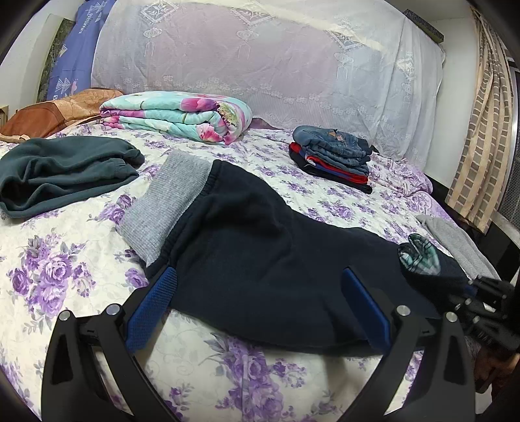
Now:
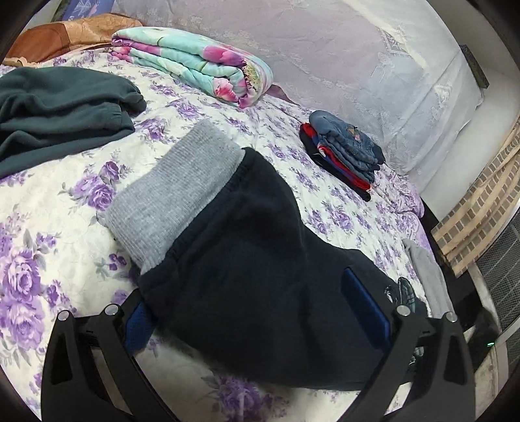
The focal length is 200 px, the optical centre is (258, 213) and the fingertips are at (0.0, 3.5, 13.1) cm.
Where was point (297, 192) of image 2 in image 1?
[290, 197]
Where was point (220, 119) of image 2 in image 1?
[208, 156]
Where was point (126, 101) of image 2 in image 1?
[127, 156]
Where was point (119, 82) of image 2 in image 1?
[118, 143]
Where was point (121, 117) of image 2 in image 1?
[126, 167]
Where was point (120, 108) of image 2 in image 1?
[124, 161]
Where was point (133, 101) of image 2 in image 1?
[132, 155]
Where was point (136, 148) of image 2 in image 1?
[142, 186]
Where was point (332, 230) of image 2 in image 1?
[331, 220]
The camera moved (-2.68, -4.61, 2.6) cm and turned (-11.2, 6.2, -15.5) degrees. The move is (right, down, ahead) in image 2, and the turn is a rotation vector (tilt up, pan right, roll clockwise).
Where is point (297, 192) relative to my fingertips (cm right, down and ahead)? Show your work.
In image 1: (290, 197)
Lens distortion: small
With the camera's turn undone = (290, 197) rotated by (11.2, -6.2, 15.5) degrees = (277, 164)
Shift in y = 164 − 192 = -28 px
Pixels from centre = 164 − 213 = -49 px
Depth = (focal length × move down − pixels from centre × move ahead) / shift = (200 × (-4.61) − (-49) × 2.6) / (-28) = (-922 − (-127.4)) / (-28) = -794.6 / (-28) = 28.4 cm
Right of the camera ≈ 5.7 cm
Down from the camera ≈ -3.1 cm
From the fingertips = (right, down, depth) − fingertips = (5.7, -3.1, 28.4) − (0.0, 3.5, 13.1) = (5.7, -6.6, 15.3) cm
Would the fingertips close on that exact spot? no
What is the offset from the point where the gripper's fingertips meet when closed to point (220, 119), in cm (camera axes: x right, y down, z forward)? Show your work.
In image 1: (208, 156)
Lens distortion: too large to triangulate
Depth ≈ 27.3 cm
Right of the camera ≈ -5.7 cm
Down from the camera ≈ -14.0 cm
From the fingertips = (right, down, depth) − fingertips = (-5.7, -14.0, 27.3) − (0.0, 3.5, 13.1) = (-5.7, -17.5, 14.2) cm
Would the fingertips close on that exact spot? no
